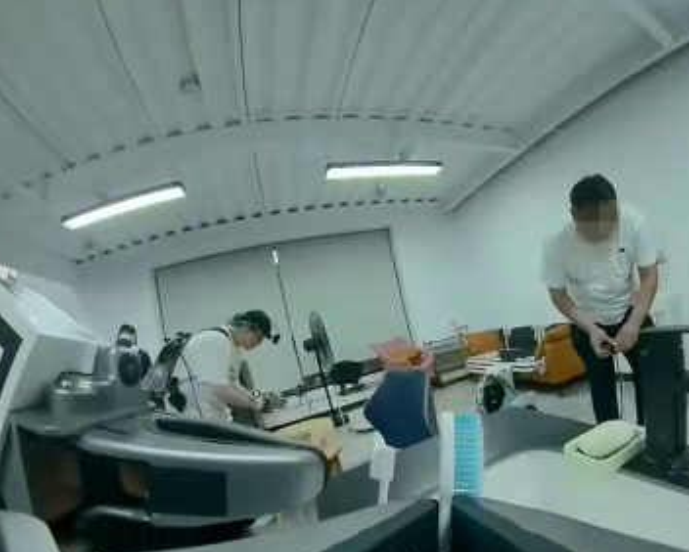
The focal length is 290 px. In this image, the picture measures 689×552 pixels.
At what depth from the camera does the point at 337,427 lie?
127.75 inches

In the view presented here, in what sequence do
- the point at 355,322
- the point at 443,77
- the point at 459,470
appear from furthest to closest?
the point at 355,322 → the point at 443,77 → the point at 459,470

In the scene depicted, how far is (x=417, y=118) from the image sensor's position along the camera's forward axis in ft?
9.127

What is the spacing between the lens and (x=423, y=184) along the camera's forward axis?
4242 mm

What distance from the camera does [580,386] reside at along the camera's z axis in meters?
2.093

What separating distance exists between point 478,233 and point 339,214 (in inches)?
80.33

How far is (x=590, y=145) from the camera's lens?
217.8cm

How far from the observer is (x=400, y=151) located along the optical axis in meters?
3.311

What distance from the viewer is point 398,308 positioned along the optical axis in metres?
4.478

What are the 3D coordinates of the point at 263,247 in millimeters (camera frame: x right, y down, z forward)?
(-1121, -403, 4369)

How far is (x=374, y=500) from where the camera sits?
1.211 ft

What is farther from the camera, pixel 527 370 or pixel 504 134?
pixel 504 134

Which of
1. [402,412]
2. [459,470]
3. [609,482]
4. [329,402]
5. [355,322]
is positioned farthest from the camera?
[355,322]

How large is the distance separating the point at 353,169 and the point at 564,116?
2092 millimetres

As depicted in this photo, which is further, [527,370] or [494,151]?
[494,151]

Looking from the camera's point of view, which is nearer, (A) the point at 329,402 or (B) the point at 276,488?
(B) the point at 276,488

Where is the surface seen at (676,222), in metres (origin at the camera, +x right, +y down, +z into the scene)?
(2.440, -0.628, 1.411)

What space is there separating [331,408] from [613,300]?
3.346 metres

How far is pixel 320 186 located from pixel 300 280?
1.300 metres

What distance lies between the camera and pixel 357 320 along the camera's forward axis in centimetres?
437.6

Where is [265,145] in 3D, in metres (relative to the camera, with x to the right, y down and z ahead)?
(-0.687, -1.084, 2.595)

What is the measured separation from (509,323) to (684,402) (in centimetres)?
378.4

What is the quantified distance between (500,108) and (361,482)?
3321 mm
